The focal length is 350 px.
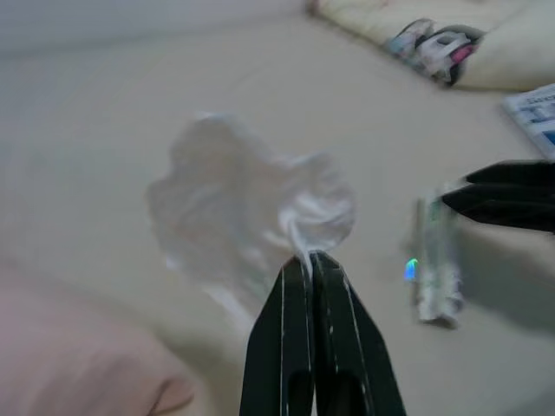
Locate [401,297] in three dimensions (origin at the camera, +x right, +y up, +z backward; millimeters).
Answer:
(88, -68, -259)

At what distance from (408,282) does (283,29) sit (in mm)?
718

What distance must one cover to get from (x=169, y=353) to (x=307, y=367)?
19.3 centimetres

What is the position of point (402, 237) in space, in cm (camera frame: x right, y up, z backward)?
(10.3, -2.7, -30.0)

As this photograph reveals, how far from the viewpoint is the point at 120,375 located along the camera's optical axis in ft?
0.613

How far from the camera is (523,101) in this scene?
46.0 centimetres

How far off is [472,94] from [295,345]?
1.781 feet

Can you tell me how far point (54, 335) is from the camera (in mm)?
176

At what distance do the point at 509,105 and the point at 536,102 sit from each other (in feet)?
0.093

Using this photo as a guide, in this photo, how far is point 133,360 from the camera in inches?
7.70

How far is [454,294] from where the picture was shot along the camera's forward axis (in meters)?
0.246

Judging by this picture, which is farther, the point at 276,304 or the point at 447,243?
the point at 447,243

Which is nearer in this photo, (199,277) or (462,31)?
(199,277)

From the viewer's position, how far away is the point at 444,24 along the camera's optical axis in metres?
0.567

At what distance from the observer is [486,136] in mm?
418

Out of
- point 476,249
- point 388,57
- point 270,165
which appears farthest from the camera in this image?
point 388,57

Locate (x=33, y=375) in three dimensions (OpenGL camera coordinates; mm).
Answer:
(-114, -78, -161)

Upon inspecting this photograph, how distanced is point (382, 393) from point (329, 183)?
6.6 cm

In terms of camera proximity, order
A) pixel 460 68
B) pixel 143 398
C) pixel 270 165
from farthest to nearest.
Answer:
pixel 460 68 → pixel 143 398 → pixel 270 165

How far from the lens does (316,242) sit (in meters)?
0.111

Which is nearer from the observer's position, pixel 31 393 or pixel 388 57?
pixel 31 393

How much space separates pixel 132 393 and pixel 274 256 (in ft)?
0.435

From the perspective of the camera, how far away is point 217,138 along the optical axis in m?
0.122
